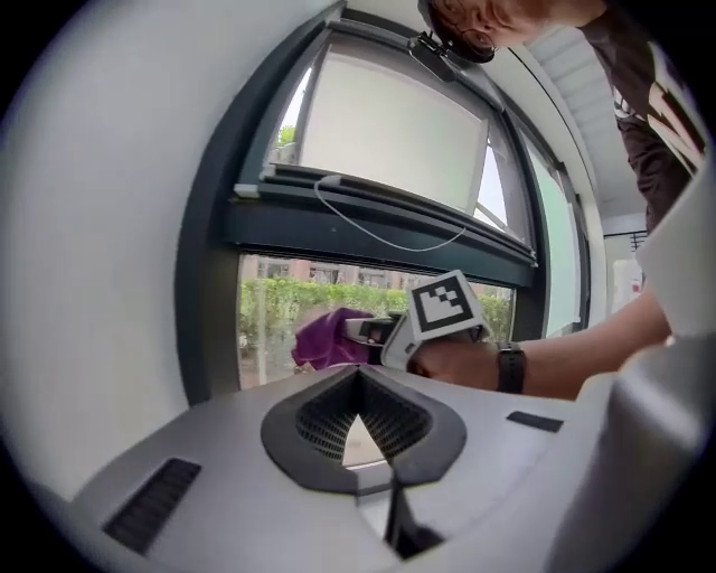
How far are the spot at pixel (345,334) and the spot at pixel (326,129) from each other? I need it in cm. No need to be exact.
65 cm.
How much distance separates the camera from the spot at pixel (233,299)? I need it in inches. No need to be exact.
10 in.
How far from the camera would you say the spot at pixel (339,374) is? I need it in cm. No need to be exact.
9 cm.
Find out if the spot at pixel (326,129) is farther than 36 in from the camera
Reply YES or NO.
NO.
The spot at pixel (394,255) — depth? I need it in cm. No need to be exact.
28 cm.
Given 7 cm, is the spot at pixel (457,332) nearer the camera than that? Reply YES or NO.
NO.
